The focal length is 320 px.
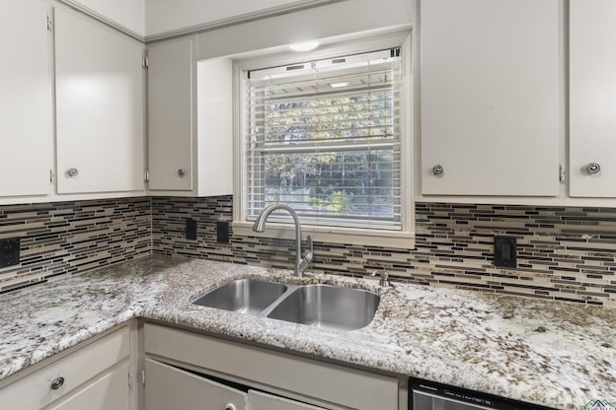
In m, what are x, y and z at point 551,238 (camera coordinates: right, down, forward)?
(0.96, 0.13, 1.29)

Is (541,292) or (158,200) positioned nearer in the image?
(541,292)

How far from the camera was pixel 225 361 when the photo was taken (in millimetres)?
1074

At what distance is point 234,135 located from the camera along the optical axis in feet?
6.06

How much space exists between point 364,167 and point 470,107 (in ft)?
1.92

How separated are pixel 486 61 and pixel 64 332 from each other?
1.62 metres

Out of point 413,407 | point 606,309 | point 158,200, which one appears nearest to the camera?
point 413,407

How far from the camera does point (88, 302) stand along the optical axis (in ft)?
4.09

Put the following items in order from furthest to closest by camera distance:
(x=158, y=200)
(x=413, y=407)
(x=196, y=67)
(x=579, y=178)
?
(x=158, y=200) > (x=196, y=67) > (x=579, y=178) > (x=413, y=407)

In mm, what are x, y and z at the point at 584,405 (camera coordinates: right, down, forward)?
(589, 428, 694)

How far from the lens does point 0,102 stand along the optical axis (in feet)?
3.58

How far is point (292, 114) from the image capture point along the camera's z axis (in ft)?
5.76

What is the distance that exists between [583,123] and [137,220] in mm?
2153

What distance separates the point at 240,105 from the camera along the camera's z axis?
1.83 meters

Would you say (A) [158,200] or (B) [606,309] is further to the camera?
(A) [158,200]

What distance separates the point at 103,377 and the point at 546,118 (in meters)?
1.71

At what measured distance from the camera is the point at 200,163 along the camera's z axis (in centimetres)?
161

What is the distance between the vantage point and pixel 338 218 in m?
1.67

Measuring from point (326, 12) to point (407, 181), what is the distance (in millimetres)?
813

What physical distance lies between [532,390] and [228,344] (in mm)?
842

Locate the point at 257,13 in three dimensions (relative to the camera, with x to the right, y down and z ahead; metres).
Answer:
(-0.23, -0.86, 1.46)

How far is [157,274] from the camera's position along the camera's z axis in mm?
1616

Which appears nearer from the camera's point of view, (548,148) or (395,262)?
(548,148)
